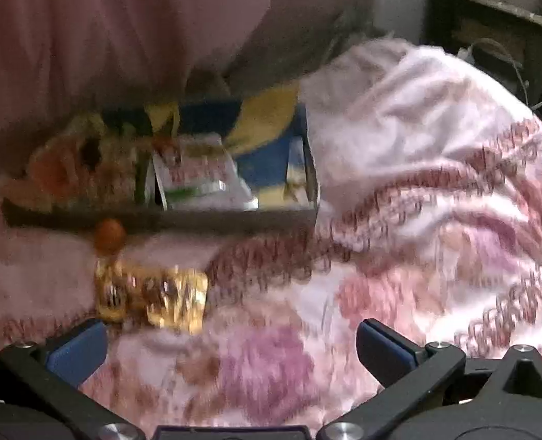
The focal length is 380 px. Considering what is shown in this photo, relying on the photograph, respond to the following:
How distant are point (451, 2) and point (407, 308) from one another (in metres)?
0.890

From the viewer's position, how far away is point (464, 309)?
347mm

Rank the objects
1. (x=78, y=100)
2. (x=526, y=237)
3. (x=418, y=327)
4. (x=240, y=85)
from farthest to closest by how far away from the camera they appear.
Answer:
(x=240, y=85) → (x=78, y=100) → (x=526, y=237) → (x=418, y=327)

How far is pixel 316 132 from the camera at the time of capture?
19.88 inches

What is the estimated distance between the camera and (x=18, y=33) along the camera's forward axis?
1.367 feet

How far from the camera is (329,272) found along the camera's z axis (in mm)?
379

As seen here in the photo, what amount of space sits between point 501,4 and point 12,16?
0.967 m

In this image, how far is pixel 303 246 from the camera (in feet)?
1.279

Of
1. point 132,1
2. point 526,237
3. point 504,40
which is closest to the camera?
point 526,237

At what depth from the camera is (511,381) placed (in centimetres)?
7.3

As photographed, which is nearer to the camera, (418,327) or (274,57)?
(418,327)

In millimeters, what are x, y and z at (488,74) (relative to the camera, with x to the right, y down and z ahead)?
(522, -344, 768)

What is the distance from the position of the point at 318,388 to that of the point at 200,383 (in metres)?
0.089

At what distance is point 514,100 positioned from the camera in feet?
1.613

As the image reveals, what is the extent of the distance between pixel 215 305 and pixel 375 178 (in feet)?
0.752

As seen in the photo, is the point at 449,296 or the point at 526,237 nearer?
the point at 449,296

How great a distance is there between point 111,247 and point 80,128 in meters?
0.296

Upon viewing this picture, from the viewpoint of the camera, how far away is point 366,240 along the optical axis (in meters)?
0.393

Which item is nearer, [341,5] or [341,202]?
[341,202]

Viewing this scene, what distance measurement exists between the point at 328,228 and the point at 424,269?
0.112 m

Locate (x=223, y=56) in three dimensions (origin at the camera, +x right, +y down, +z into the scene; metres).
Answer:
(-0.068, -0.254, 0.558)

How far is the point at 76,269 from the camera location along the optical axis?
32.9 cm

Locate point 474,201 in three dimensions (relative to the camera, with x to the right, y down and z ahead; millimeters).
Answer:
(246, -23, 422)
